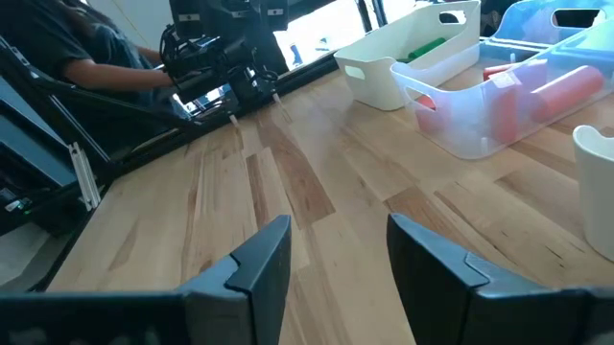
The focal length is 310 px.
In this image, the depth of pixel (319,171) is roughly 40.7 cm.
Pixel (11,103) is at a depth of 173.4 cm.
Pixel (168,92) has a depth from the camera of 81.7 cm.
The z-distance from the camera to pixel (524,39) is 40.3 cm.
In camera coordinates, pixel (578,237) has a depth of 21.4 cm.
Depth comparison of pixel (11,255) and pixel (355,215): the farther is pixel (11,255).
